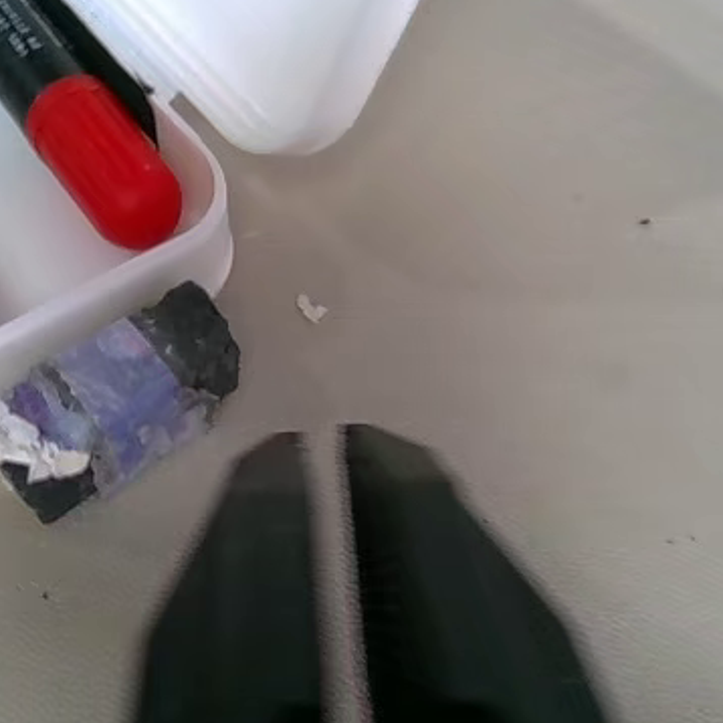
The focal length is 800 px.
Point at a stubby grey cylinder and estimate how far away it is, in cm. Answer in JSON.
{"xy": [108, 402], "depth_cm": 10.7}
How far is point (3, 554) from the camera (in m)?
0.11
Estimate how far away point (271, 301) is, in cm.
13.4
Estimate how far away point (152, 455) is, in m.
0.12
